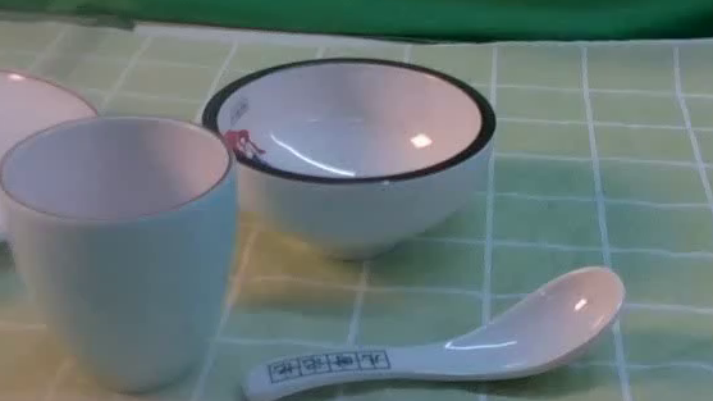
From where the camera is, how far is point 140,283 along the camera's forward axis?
35.7 centimetres

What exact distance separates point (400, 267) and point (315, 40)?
246mm

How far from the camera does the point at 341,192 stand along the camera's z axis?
411 mm

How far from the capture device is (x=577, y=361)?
0.401m

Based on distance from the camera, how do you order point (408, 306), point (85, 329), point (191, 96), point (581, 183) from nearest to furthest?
point (85, 329)
point (408, 306)
point (581, 183)
point (191, 96)

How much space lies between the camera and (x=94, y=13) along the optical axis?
2.283 ft

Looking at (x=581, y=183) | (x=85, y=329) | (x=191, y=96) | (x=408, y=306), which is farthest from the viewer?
(x=191, y=96)

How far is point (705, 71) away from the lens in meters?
0.615

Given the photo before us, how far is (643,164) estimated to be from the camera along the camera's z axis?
20.71 inches

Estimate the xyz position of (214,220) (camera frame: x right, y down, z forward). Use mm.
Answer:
(-44, 6, 360)

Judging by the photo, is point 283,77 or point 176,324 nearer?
point 176,324

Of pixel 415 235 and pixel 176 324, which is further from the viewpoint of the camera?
pixel 415 235

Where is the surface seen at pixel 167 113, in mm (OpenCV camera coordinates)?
(-94, -43, 585)

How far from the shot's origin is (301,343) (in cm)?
41.4

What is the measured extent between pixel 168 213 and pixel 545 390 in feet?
0.459

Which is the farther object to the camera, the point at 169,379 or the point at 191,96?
the point at 191,96

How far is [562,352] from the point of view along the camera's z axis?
1.251ft

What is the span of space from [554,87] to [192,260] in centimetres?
29.6

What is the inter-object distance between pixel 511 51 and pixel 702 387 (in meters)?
0.298

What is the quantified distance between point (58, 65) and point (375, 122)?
22.1 cm

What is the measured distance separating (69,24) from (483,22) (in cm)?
23.8

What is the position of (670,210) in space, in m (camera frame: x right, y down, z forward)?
(0.134, 0.004, 0.490)

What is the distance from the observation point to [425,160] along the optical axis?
0.473 metres
